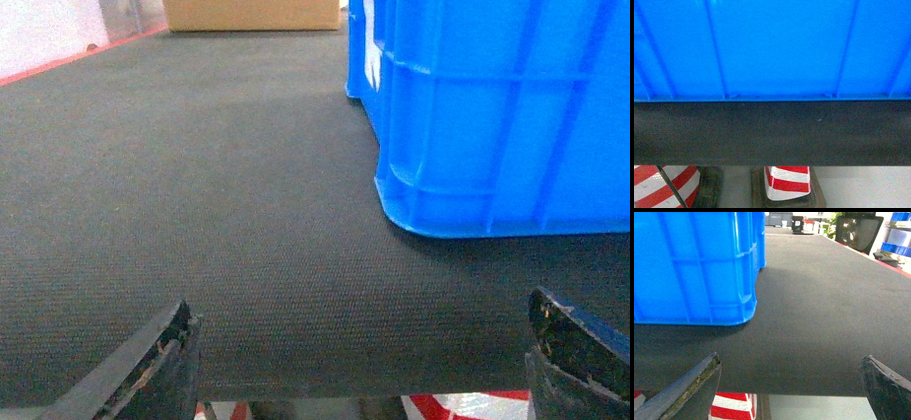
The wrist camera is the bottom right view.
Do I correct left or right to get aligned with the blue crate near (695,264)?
left
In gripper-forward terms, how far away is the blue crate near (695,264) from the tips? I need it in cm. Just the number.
11.0
